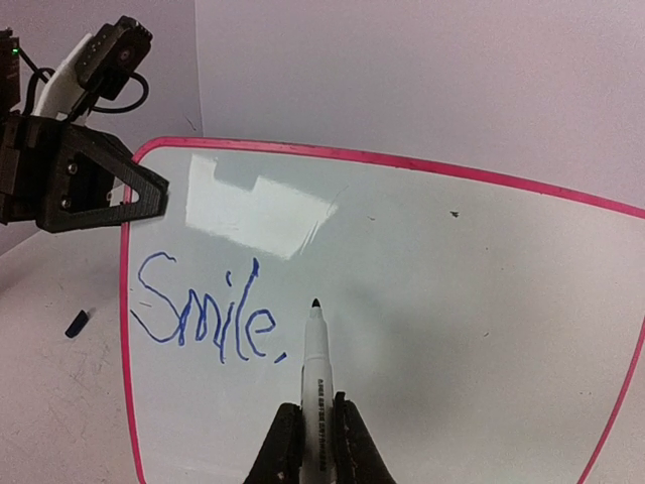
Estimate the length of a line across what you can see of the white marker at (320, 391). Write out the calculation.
True size ≈ 1.0 cm
Opposite edges: (300, 391), (334, 391)
Size in pixels = 334 − 300 = 34 px
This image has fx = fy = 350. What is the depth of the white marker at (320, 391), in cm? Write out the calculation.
Depth = focal length × true size / size in pixels = 350 × 1.0 / 34 = 10.3 cm
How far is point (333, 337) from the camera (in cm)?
17.9
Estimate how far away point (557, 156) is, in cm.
42.6
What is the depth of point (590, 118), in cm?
36.8
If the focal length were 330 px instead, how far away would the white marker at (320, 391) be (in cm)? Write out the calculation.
Depth = focal length × true size / size in pixels = 330 × 1.0 / 34 = 9.7 cm
